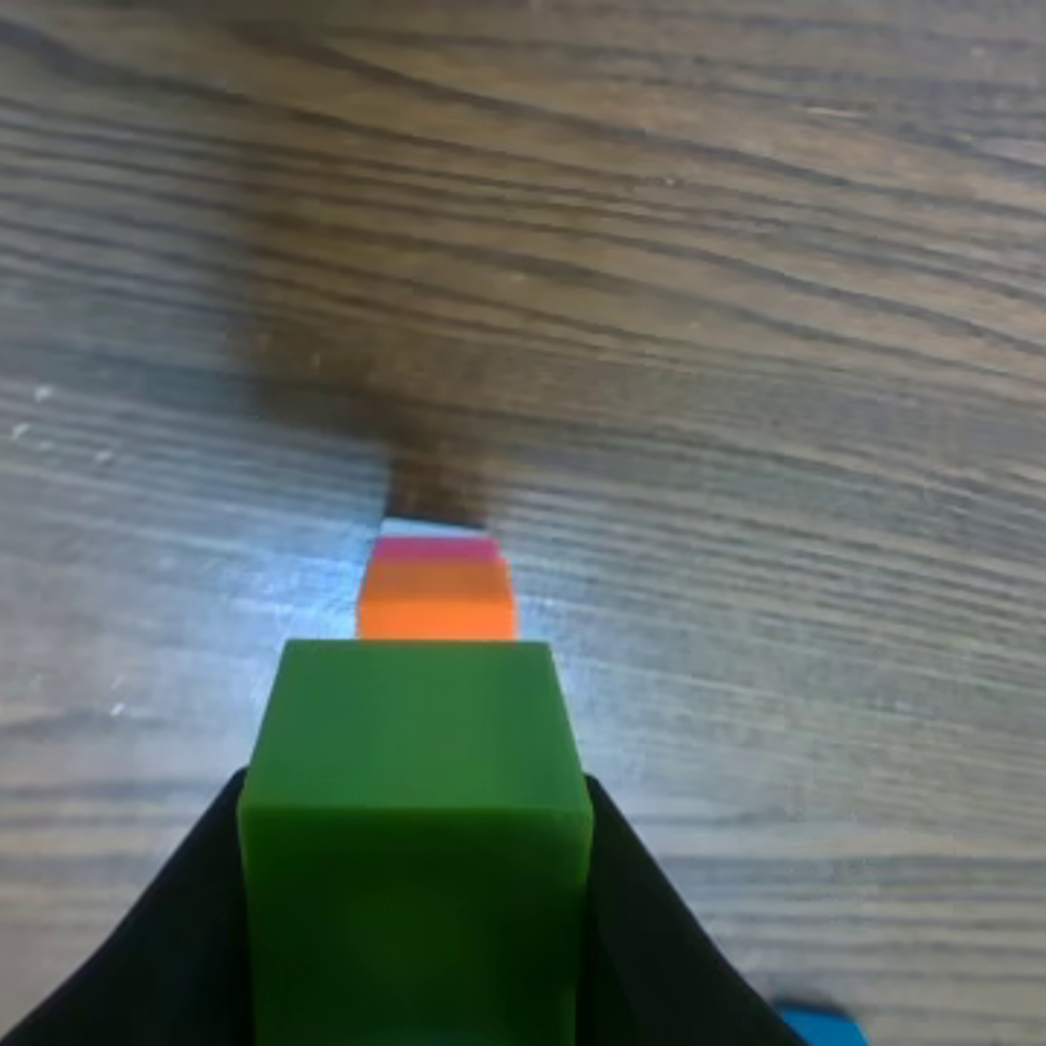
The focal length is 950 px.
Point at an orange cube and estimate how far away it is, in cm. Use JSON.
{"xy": [440, 599], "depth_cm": 16.4}
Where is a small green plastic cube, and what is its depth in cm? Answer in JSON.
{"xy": [414, 762], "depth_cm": 7.7}
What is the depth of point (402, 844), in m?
0.073
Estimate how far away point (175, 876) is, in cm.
7.2
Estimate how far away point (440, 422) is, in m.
0.222
